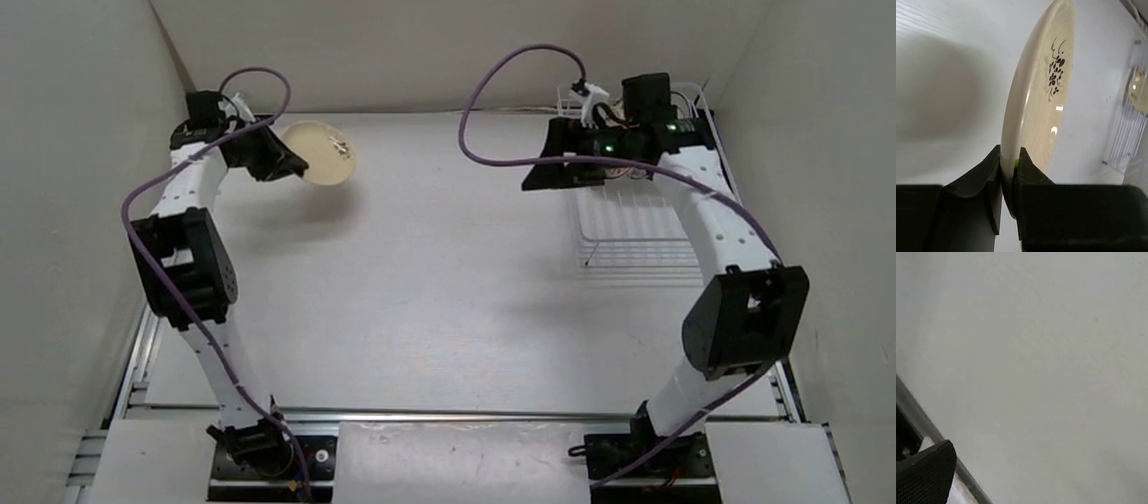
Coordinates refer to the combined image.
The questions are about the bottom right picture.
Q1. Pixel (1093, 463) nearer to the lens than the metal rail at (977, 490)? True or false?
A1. True.

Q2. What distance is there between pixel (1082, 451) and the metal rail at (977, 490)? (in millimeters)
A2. 209 mm.

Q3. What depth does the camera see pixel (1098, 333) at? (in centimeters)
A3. 39.6 cm.

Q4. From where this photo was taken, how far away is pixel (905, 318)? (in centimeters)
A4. 67.3 cm.

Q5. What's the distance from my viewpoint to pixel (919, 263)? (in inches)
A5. 25.3 in.

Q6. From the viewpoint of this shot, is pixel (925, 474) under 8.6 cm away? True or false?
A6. False.

